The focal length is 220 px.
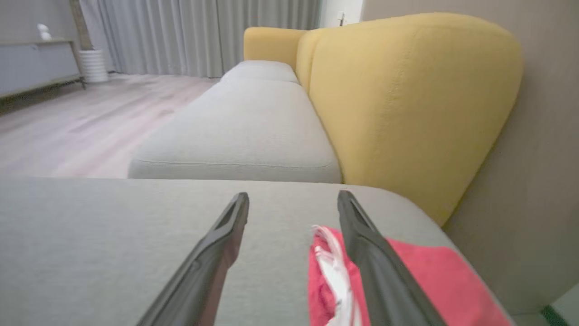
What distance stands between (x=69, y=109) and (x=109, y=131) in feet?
2.572

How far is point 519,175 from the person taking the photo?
17.90 inches

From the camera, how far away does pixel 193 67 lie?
10.750 feet

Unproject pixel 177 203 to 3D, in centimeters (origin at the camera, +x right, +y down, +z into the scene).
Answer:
(-17.5, 3.4, 34.6)

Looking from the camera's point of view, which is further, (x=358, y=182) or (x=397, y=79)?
(x=358, y=182)

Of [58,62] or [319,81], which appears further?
[58,62]

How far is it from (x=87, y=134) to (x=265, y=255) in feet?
5.811

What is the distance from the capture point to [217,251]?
7.6cm

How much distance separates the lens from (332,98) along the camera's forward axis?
0.819 meters

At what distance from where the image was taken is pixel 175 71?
331.5 centimetres

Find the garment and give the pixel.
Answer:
[420, 280]

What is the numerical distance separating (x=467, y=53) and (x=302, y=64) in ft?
5.091

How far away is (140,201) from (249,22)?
350.7cm

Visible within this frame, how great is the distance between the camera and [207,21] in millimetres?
2979

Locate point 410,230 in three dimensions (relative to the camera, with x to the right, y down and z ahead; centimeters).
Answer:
(19.4, 7.9, 35.6)

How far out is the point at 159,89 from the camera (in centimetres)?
250.5

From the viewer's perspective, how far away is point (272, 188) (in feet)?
1.365

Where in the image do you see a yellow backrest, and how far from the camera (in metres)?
(407,99), 0.440 metres

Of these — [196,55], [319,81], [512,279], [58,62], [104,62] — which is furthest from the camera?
[196,55]
